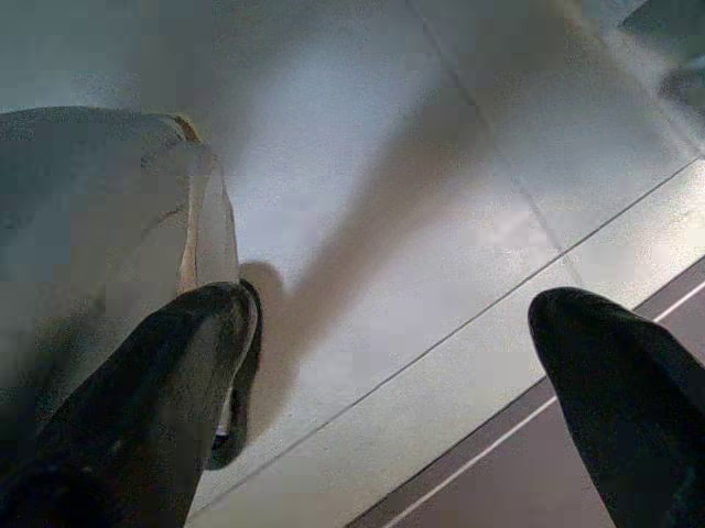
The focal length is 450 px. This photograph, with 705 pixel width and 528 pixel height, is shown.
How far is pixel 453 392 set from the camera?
0.552 meters

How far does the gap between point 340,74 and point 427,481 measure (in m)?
0.489

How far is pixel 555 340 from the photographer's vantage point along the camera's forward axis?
0.091 m

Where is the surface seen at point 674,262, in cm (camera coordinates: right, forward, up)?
(43.1, 59.8, -0.5)

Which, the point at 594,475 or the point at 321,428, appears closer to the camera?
the point at 594,475

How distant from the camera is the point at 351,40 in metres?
0.533

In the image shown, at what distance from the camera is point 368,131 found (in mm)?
539

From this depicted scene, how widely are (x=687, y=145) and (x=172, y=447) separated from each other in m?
0.751

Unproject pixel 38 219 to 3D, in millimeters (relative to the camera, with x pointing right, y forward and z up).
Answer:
(-72, 101, 9)

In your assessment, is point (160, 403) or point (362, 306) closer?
point (160, 403)

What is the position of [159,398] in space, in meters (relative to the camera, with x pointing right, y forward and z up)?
(-0.027, 0.063, -0.020)

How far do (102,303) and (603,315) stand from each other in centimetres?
10.6

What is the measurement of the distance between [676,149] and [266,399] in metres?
0.635

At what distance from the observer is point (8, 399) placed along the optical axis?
0.081 meters

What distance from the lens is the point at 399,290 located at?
0.549 m

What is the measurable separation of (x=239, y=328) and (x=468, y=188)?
516 millimetres

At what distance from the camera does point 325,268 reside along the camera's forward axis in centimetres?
53.1

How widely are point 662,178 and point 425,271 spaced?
1.169ft

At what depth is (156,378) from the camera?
2.53 inches

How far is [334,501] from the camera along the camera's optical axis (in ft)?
1.719

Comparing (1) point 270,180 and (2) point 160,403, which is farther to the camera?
(1) point 270,180
